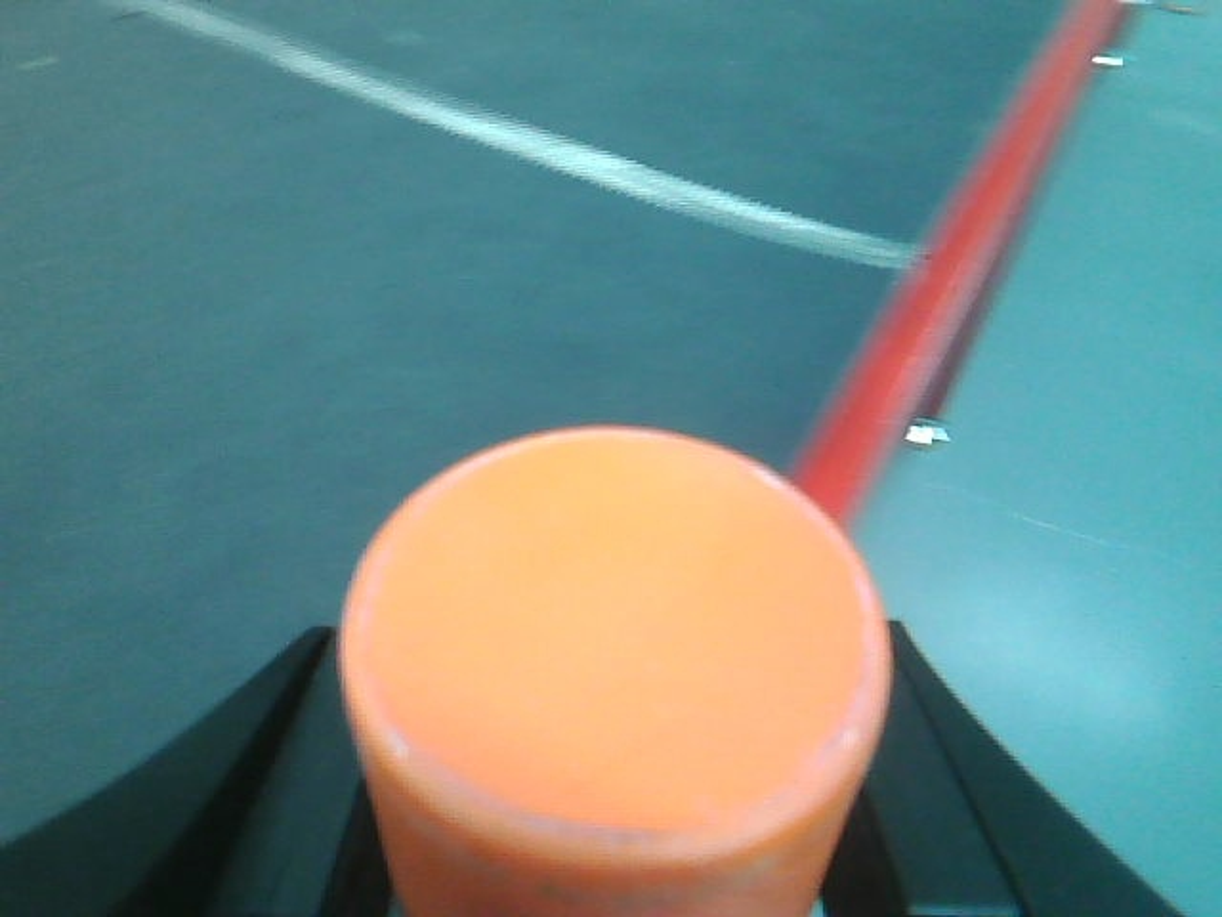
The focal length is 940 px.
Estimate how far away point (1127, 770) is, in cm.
108.9
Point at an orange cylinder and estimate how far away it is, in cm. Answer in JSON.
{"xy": [617, 660], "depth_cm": 8.3}
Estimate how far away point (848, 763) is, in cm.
7.7
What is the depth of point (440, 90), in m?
0.754
